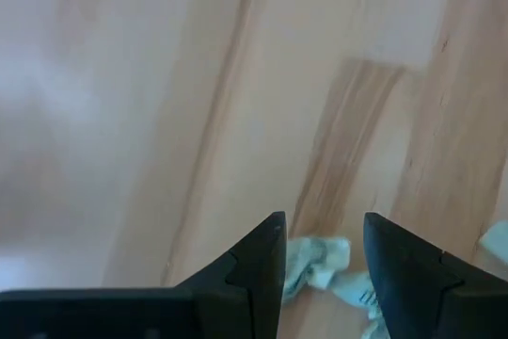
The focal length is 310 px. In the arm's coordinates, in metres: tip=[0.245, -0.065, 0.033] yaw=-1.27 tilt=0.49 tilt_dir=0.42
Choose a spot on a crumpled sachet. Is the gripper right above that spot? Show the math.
Crumpled sachet: pixel (314, 266)
Going straight down, the gripper lands at: (324, 223)
Gap right in the picture ≈ -0.005 m
Gap up in the picture ≈ -0.018 m
Picture right, in the arm's axes = (cos(yaw), sin(yaw)) = (cos(-1.27), sin(-1.27)) = (0.296, -0.955)
Picture up, in the arm's axes = (-sin(yaw), cos(yaw)) = (0.955, 0.296)
Move = gap right × picture right + gap up × picture up = -0.005 × (0.296, -0.955) + (-0.018) × (0.955, 0.296) = (-0.019, -0.001) m
New position = tip + move = (0.245, -0.065) + (-0.019, -0.001) = (0.226, -0.066) m
Length of the move = √((-0.019)² + (-0.001)²) = 0.019 m
Lined up (within 0.02 m)? 0.019 < 0.02, so yes
